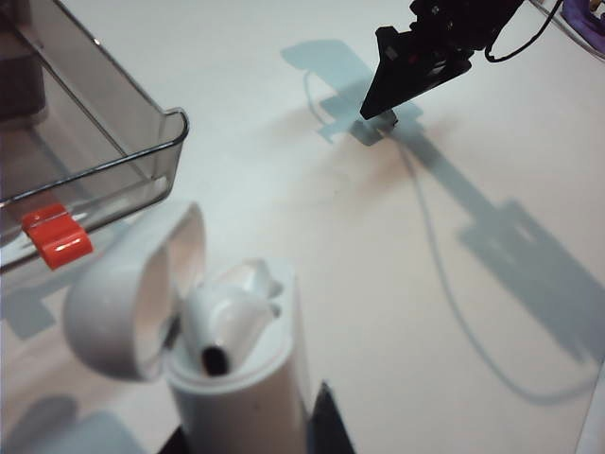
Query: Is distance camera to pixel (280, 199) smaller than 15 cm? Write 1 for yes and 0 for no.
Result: 0
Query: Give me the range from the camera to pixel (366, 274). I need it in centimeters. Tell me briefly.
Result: From where the picture was taken, pixel (366, 274) is about 29.4 cm away.
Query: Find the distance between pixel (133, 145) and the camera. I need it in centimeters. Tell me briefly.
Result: In camera coordinates, pixel (133, 145) has a depth of 20.5 cm.
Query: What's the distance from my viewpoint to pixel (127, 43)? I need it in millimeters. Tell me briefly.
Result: Pixel (127, 43) sits 350 mm from the camera.
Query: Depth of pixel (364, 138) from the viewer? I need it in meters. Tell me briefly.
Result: From the viewpoint of this photo, pixel (364, 138) is 0.390 m away.
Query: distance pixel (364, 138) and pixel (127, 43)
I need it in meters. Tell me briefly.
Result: Between pixel (364, 138) and pixel (127, 43), the distance is 0.213 m.
